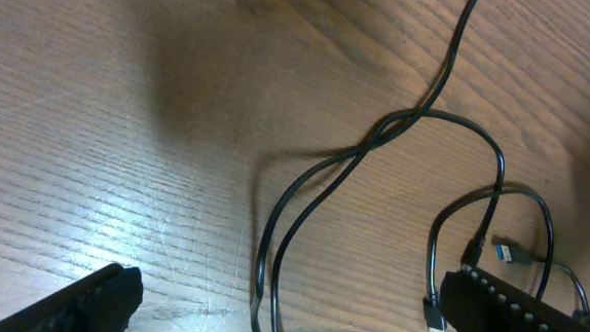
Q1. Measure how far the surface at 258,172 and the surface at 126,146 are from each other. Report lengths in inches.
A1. 3.0in

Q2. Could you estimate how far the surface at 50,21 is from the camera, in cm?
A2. 16.6cm

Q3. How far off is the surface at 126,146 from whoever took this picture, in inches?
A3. 7.3in

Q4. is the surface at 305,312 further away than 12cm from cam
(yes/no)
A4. yes

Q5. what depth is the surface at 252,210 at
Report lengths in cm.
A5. 21.4cm

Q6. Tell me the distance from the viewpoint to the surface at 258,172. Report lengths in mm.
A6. 211mm

